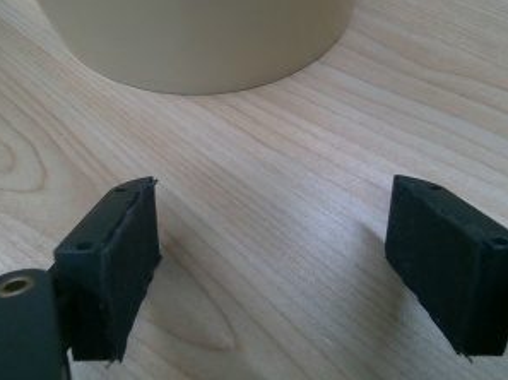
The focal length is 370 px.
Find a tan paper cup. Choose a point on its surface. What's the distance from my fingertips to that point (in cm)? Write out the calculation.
Where the fingertips would meet: at (271, 196), depth ≈ 11.2 cm
Tan paper cup: at (178, 31), depth ≈ 11.1 cm
Ahead = object depth - fingertip depth = 11.1 - 11.2 = -0.1 cm
Right of the fingertips ≈ -2.8 cm
Down from the fingertips ≈ -4.9 cm
Straight-line distance = sqrt(ahead^2 + right^2 + down^2) = sqrt((-0.1)^2 + (-2.8)^2 + (-4.9)^2) = 5.6 cm
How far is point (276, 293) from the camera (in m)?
0.100
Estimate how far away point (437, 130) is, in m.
0.127
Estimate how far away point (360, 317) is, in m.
0.096
